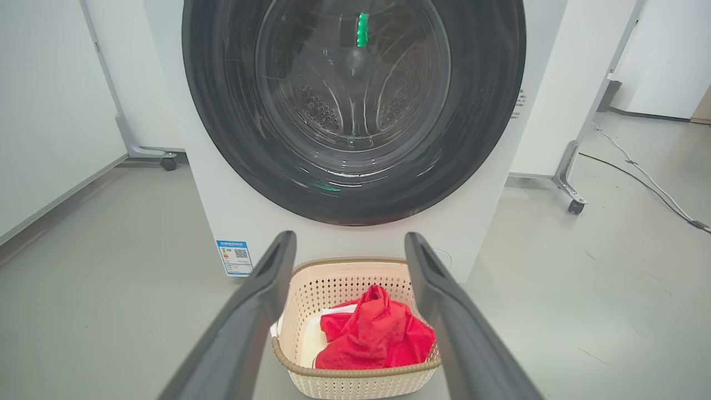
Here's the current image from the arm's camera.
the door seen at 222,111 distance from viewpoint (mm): 399
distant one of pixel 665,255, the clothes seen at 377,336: pixel 665,255
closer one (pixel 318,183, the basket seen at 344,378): basket seen at 344,378
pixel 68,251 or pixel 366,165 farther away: pixel 68,251
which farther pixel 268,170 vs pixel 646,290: pixel 646,290
